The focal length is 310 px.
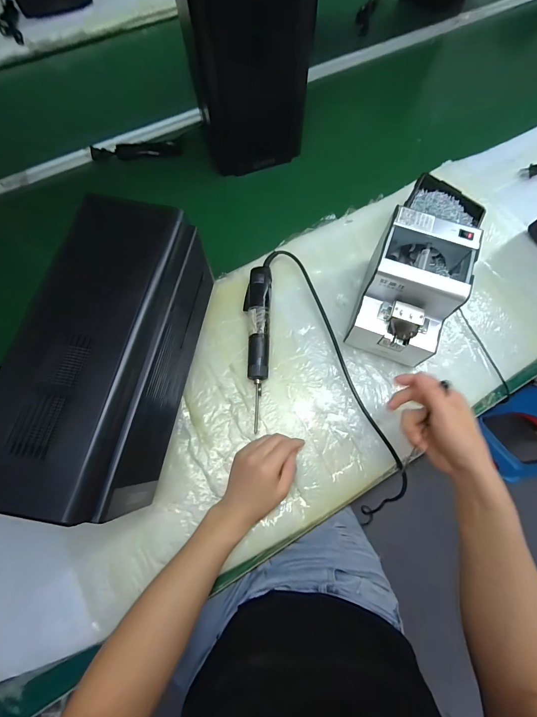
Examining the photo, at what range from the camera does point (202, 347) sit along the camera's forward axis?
1.702ft

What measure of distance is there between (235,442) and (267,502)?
0.359 feet

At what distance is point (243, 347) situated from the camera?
0.53 m

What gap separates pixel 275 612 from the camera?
1.392ft

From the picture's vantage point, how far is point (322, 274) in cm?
56.5

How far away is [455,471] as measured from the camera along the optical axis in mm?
351

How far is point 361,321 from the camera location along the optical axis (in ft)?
1.49

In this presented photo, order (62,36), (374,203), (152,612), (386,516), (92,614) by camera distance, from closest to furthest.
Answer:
(152,612)
(92,614)
(374,203)
(386,516)
(62,36)

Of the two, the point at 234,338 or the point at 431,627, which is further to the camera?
the point at 431,627

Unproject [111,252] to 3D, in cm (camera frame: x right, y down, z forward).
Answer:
(-19.1, -13.1, 37.9)

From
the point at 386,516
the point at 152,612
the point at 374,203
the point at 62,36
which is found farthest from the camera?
the point at 62,36

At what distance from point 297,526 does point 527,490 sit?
1.32 m

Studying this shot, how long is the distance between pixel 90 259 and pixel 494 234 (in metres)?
0.70

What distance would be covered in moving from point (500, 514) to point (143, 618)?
40.2cm

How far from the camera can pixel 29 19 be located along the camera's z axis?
804 mm

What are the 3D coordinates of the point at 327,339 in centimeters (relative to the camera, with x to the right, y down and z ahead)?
(10.2, -3.4, 52.1)

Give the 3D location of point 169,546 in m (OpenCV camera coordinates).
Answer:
(-0.135, 0.256, 0.440)

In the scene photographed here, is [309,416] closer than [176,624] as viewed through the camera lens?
No

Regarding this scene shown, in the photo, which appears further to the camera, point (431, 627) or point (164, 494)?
point (431, 627)

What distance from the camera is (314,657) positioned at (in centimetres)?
36.8

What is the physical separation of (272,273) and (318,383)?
207 mm

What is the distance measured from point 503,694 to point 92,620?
1.567 feet

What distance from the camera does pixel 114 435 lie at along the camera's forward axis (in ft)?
1.04
